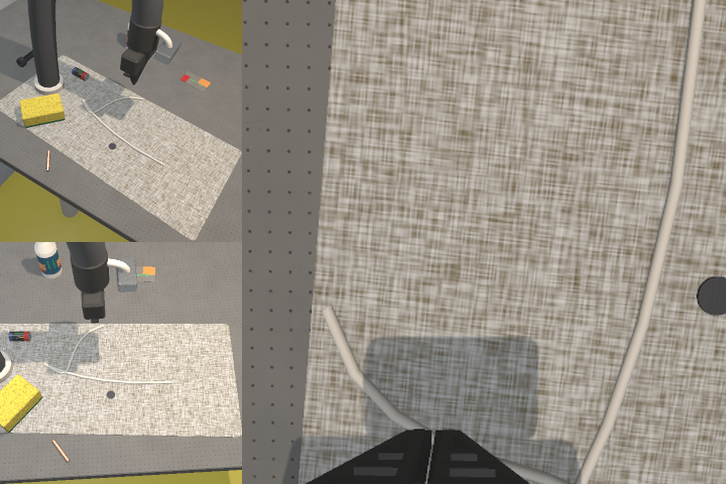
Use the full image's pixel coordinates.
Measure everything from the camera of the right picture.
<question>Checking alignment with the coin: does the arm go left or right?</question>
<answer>Easy: right.</answer>
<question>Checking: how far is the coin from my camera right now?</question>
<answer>Depth: 9.7 in.</answer>
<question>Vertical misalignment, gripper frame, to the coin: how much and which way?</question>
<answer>Approximately 0.7 in up.</answer>
